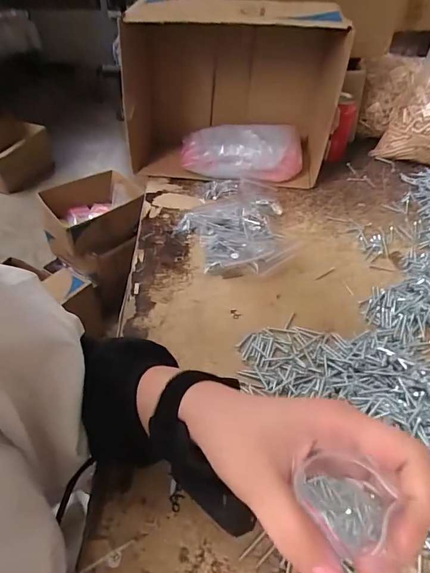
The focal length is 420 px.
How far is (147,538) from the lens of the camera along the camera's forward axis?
322mm

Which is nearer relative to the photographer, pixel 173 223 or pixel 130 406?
pixel 130 406

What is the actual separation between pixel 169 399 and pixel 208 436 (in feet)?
0.14

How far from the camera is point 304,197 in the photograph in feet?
2.29

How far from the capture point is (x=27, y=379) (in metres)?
0.29

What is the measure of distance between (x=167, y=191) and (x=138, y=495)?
0.49 meters

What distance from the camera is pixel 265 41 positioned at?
589mm

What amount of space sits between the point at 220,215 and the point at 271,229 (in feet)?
0.26

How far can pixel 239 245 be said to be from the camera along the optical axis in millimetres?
546

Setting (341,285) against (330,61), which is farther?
(330,61)

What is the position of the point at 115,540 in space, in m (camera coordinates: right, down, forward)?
(-0.076, 0.195, 0.320)

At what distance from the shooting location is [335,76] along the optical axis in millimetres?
619

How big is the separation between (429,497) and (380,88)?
2.926 ft

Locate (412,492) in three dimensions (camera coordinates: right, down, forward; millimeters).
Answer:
(83, 87, 175)

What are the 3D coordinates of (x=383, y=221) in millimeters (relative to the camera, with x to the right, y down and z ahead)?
(264, -101, 651)

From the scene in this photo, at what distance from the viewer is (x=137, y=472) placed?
1.184 ft

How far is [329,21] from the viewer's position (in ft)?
1.77

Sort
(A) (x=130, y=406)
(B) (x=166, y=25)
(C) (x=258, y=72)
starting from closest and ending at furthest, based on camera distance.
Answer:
(A) (x=130, y=406) → (B) (x=166, y=25) → (C) (x=258, y=72)

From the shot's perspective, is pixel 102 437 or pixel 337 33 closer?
pixel 102 437

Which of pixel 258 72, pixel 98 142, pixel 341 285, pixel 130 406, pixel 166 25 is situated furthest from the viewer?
pixel 98 142

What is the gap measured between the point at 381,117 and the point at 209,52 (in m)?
0.42

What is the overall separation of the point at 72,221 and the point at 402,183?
1.14 metres

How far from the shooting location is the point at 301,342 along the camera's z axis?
0.46 metres
